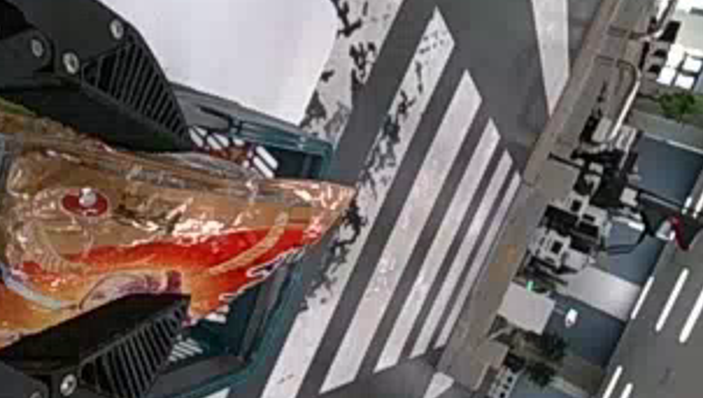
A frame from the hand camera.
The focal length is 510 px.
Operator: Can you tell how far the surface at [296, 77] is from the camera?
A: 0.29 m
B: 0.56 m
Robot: B
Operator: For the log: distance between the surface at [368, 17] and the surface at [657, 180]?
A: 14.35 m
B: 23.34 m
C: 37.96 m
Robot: A
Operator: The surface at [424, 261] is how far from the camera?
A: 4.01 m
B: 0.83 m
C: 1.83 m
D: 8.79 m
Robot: A
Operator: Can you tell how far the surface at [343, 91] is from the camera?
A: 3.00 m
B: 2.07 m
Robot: B
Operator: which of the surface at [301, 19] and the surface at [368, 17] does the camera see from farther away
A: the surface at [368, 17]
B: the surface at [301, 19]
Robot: A
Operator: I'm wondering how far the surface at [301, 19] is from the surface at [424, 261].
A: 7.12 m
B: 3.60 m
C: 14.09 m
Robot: B
